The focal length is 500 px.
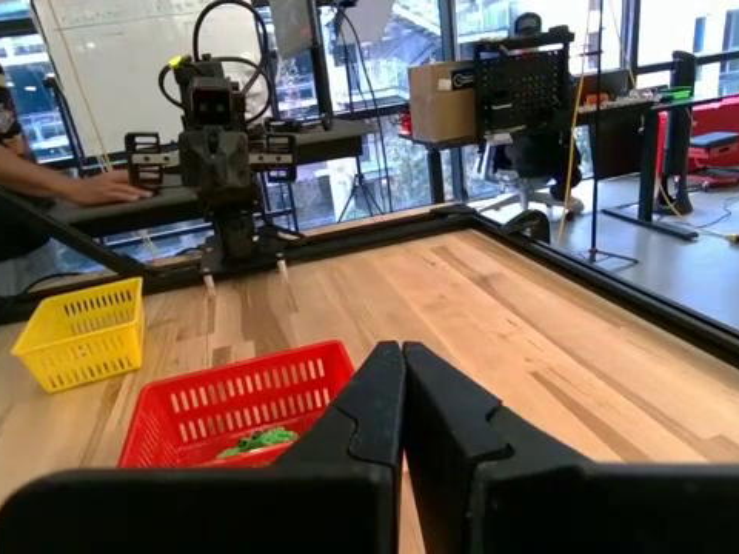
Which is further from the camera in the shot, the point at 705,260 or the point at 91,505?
the point at 705,260

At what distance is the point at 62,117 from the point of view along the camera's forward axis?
289.1 centimetres

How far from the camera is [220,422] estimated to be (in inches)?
14.97

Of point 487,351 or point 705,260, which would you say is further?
point 705,260

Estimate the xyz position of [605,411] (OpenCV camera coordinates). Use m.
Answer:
(0.171, 0.097, 0.362)

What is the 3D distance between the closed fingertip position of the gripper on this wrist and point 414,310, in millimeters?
452

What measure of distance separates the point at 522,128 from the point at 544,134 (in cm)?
22.8

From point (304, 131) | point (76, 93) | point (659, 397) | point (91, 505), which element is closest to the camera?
point (91, 505)

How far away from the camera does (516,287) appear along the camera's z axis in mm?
581

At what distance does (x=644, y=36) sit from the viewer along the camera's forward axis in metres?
4.052

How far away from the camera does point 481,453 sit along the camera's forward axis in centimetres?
6.1

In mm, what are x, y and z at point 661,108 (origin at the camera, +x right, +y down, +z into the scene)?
(1564, -904, 2682)

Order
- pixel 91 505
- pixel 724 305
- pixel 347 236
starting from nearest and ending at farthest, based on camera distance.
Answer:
pixel 91 505 → pixel 347 236 → pixel 724 305

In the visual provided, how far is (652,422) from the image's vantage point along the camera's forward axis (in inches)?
13.55

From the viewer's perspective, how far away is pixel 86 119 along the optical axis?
9.461 ft

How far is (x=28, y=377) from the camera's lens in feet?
1.709

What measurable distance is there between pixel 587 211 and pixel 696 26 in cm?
212.9

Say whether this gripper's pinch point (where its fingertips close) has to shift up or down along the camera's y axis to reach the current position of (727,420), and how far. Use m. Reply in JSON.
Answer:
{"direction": "down", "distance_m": 0.078}

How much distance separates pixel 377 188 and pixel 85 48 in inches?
79.02

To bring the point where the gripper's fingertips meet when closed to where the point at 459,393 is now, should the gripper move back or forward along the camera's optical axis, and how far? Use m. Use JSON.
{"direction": "back", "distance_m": 0.030}

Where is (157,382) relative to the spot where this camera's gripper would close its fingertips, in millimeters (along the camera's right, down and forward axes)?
(-165, 60, 253)

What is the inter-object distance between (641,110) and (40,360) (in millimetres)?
2998

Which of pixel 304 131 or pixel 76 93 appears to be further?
pixel 76 93

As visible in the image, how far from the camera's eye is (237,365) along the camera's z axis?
375 mm

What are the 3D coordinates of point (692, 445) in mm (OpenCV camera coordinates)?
(206, 108, 320)

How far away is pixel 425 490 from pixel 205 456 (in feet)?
1.073

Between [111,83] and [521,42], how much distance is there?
228.5 cm
